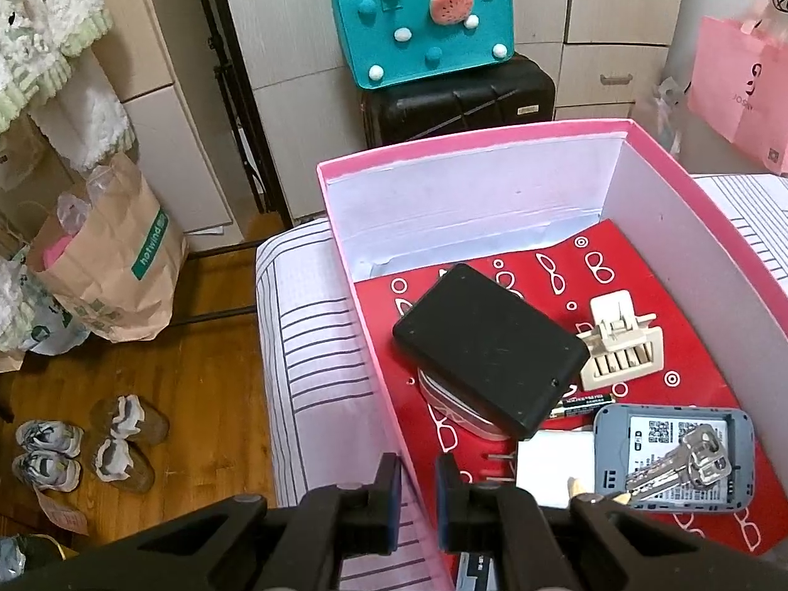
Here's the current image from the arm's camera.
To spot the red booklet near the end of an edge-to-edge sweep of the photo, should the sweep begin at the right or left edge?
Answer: left
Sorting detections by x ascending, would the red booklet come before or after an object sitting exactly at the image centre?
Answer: after
